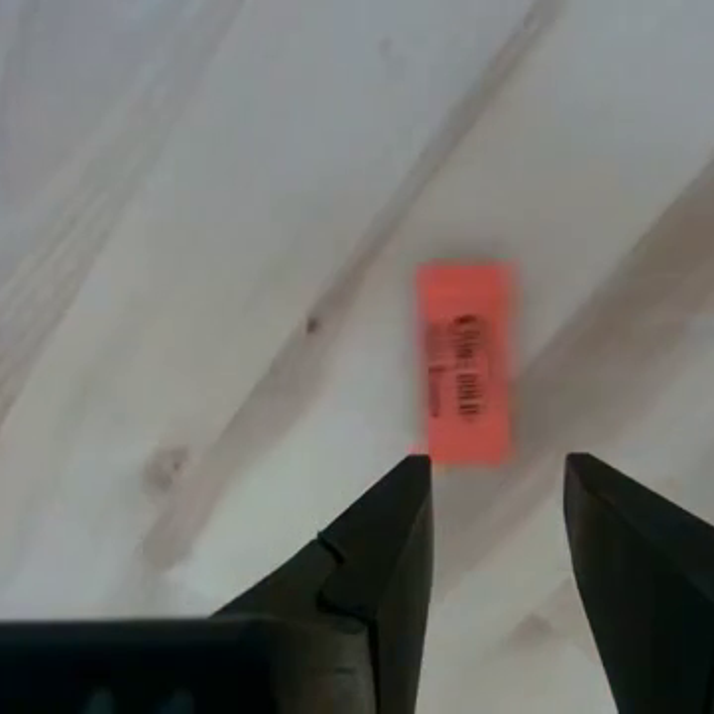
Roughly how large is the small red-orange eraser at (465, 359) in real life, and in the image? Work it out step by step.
Real size ≈ 4.7 cm
Endpoints: (465, 262), (465, 465)
Size in pixels = 465 − 262 = 203 px
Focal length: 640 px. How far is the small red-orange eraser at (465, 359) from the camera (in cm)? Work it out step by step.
Depth = focal length × real size ÷ size in pixels = 640 × 4.7 ÷ 203 = 14.8 cm
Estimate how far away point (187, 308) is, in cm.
15.2
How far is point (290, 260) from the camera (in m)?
0.146
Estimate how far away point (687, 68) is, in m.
0.127
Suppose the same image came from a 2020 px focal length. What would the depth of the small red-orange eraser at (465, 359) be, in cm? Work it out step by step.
Depth = focal length × real size ÷ size in pixels = 2020 × 4.7 ÷ 203 = 46.8 cm
